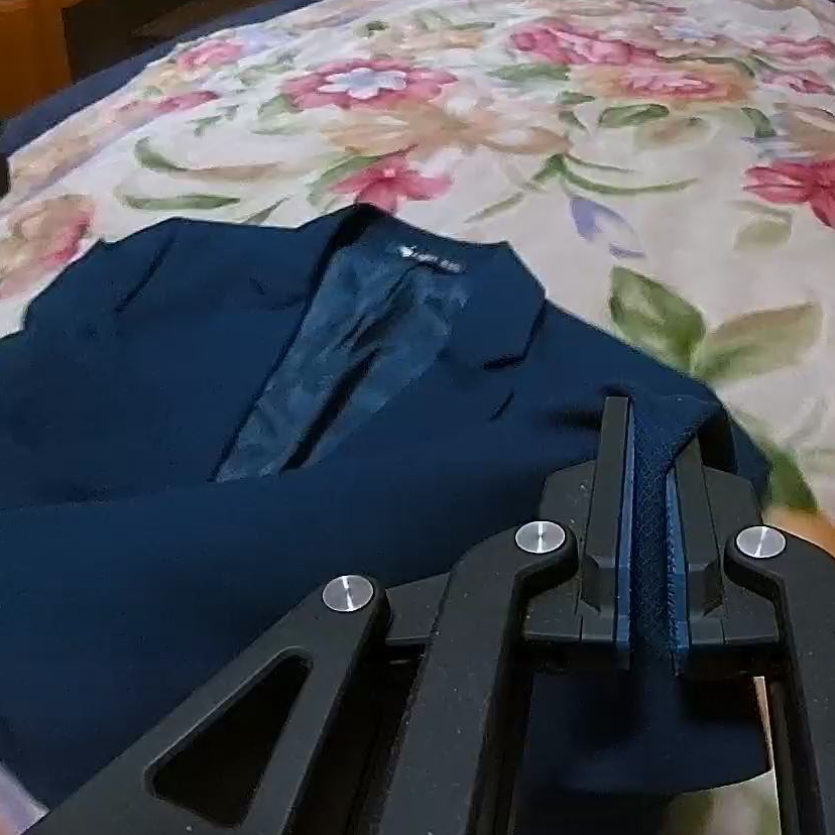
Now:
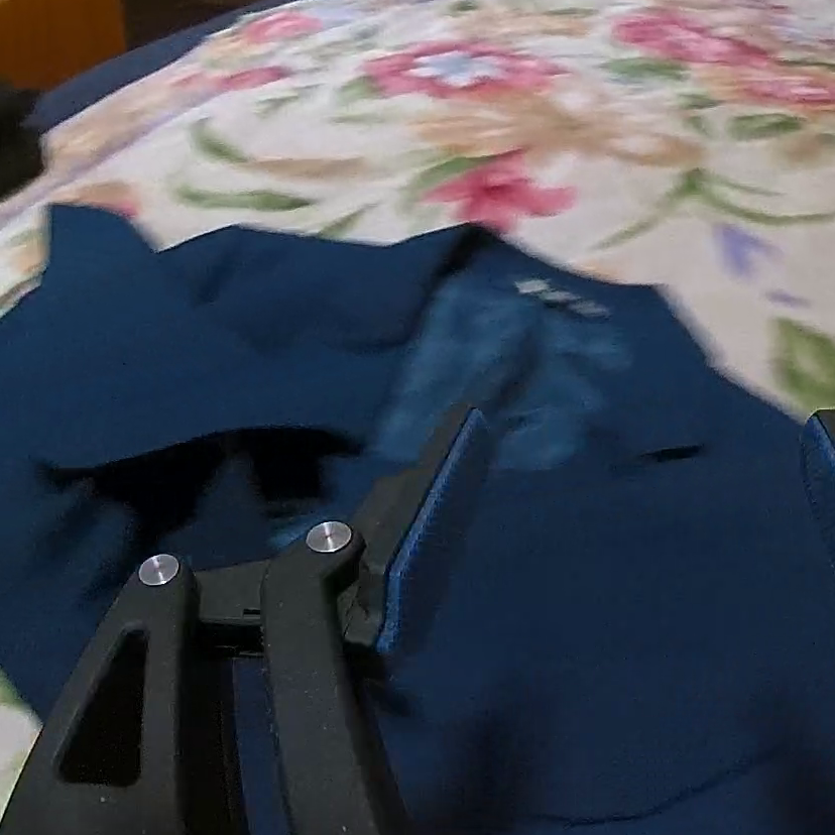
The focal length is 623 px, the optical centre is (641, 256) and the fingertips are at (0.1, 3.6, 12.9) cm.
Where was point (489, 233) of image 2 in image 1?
[380, 212]
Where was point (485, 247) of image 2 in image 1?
[375, 223]
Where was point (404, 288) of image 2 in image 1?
[308, 258]
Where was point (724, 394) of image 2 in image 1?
[555, 321]
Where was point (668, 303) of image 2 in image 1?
[519, 256]
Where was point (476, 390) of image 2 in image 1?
[357, 329]
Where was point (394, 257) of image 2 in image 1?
[300, 235]
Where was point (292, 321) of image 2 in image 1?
[218, 288]
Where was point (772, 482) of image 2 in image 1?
[589, 389]
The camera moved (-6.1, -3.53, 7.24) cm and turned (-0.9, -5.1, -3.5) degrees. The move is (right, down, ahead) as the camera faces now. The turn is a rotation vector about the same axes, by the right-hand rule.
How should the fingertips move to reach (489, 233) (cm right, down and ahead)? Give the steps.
Match in image 1: (380, 212)
Lens distortion: too large to triangulate
Depth by eye ≈ 36.2 cm
Right of the camera ≈ -9.0 cm
Down from the camera ≈ -1.4 cm
Offset = (right, down, depth) - fingertips = (-9.0, -1.4, 36.2) - (0.1, 3.6, 12.9) = (-9.1, -5.0, 23.3) cm
Would the fingertips close on that exact spot? no
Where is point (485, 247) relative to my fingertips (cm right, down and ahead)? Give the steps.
Match in image 1: (375, 223)
Lens distortion: too large to triangulate
Depth by eye ≈ 36.3 cm
Right of the camera ≈ -9.3 cm
Down from the camera ≈ -0.5 cm
Offset = (right, down, depth) - fingertips = (-9.3, -0.5, 36.3) - (0.1, 3.6, 12.9) = (-9.4, -4.1, 23.4) cm
Would the fingertips close on that exact spot? no
